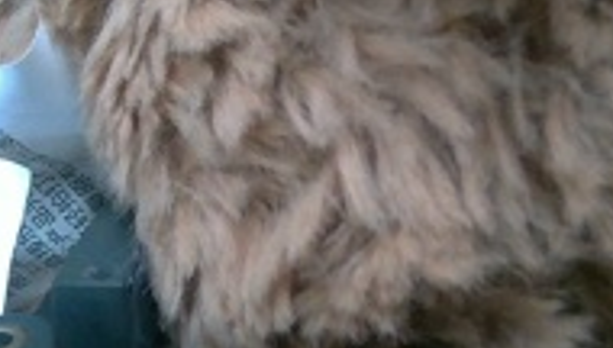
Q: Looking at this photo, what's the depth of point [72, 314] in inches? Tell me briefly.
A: It's about 3.0 inches away.
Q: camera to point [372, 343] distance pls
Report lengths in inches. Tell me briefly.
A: Roughly 2.9 inches.
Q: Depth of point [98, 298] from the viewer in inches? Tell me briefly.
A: Depth: 3.0 inches.
